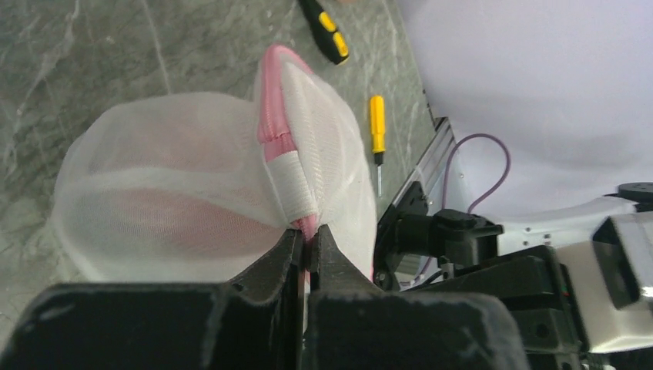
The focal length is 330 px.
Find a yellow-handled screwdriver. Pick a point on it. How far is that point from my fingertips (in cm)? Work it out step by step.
Where the fingertips would meet: pixel (312, 226), depth ≈ 14.9 cm
Yellow-handled screwdriver: pixel (377, 107), depth ≈ 48.1 cm
Forward = object depth - fingertip depth = 48.1 - 14.9 = 33.2 cm
Right of the fingertips ≈ 8.1 cm
Down from the fingertips ≈ -13.2 cm
Straight-line distance = sqrt(forward^2 + right^2 + down^2) = sqrt(33.2^2 + 8.1^2 + (-13.2)^2) = 36.6 cm
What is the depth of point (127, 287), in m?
0.034
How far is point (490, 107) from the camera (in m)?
0.622
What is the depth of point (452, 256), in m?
0.441
